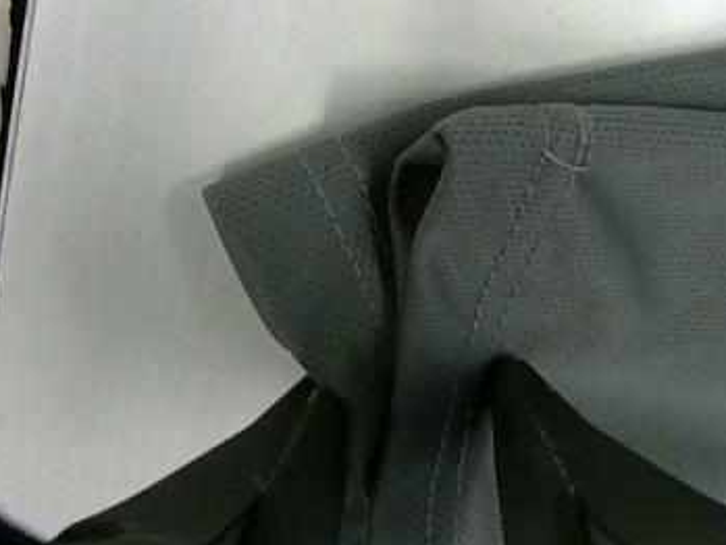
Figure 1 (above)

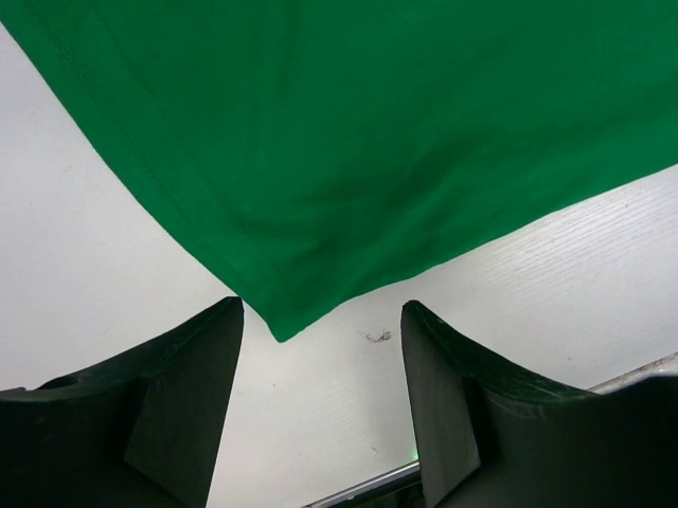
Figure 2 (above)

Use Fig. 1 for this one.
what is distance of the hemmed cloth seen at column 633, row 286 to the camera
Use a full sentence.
The distance from the camera to the hemmed cloth seen at column 633, row 286 comes out to 5.6 inches.
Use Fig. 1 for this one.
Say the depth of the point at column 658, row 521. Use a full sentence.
The distance between the lens and the point at column 658, row 521 is 2.8 inches.
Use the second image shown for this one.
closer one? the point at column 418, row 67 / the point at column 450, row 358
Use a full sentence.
Measured from the camera, the closer of the point at column 418, row 67 and the point at column 450, row 358 is the point at column 450, row 358.
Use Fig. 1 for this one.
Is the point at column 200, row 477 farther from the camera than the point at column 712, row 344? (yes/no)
no
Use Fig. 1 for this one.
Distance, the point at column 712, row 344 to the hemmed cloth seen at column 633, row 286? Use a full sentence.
distance from the point at column 712, row 344 to the hemmed cloth seen at column 633, row 286 is roughly 1.0 inches
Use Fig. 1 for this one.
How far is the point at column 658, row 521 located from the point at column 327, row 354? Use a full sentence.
The distance separating the point at column 658, row 521 and the point at column 327, row 354 is roughly 2.7 inches.
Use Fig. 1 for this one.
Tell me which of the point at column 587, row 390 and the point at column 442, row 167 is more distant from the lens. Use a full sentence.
For the point at column 587, row 390 versus the point at column 442, row 167, the deeper object is the point at column 587, row 390.
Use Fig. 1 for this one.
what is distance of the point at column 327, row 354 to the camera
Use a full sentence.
Seen from the camera, the point at column 327, row 354 lies at a depth of 5.2 inches.
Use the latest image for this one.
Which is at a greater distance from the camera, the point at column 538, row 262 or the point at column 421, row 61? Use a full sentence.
Between the point at column 538, row 262 and the point at column 421, row 61, the one lying at greater depth is the point at column 538, row 262.
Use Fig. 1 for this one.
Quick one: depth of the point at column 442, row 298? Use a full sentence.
The point at column 442, row 298 is at a depth of 5.0 inches.
